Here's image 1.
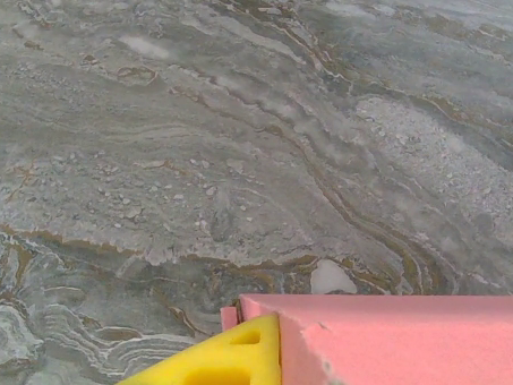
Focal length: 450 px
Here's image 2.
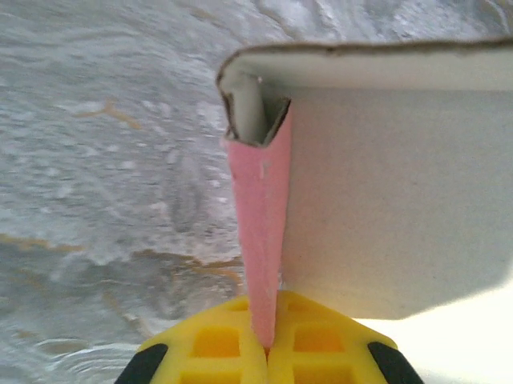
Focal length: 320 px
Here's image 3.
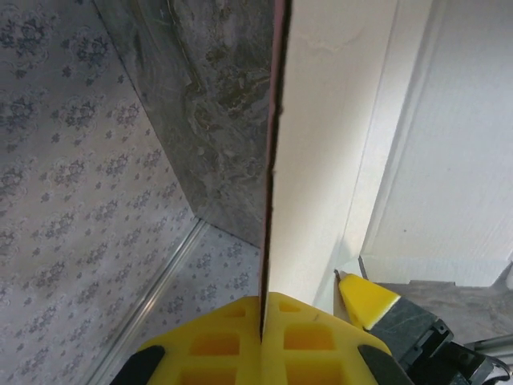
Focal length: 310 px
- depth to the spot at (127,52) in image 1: 10.6 in
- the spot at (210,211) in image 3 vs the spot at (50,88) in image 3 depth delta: 15.7 in
